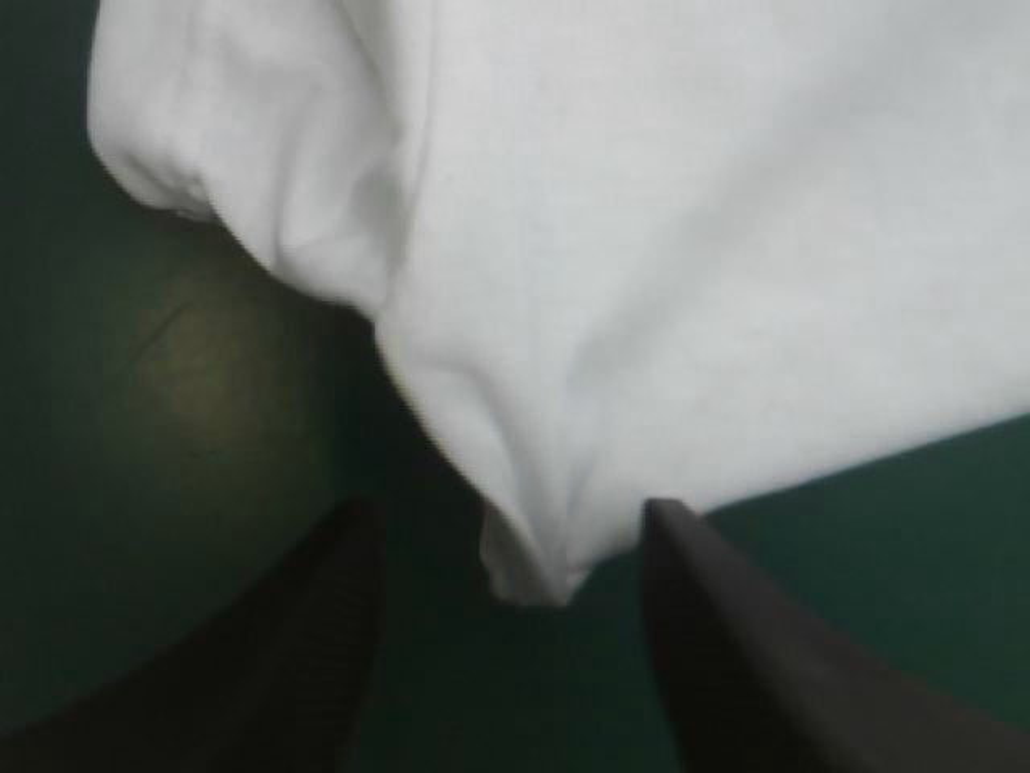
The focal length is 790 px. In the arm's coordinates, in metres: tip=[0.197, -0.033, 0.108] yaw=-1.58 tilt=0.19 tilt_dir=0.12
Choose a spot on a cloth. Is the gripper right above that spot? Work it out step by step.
Cloth: at (692, 250)
Spot straight below the gripper: (519, 542)
Offset right in the image: about 0.031 m
Offset up in the image: about 0.044 m
Image right, in the arm's axes = (cos(yaw), sin(yaw)) = (cos(-1.58), sin(-1.58)) = (-0.009, -1.000)
Image up, in the arm's axes = (-sin(yaw), cos(yaw)) = (1.000, -0.009)
Move = offset right * image right + offset up * image up = 0.031 * (-0.009, -1.000) + 0.044 * (1.000, -0.009) = (0.044, -0.031) m
Target = tip + move = (0.197, -0.033) + (0.044, -0.031) = (0.241, -0.064) m
Distance to move = sqrt(0.044^2 + (-0.031)^2) = 0.054 m
Lined up (within 0.02 m)? 0.054 >= 0.02, so no
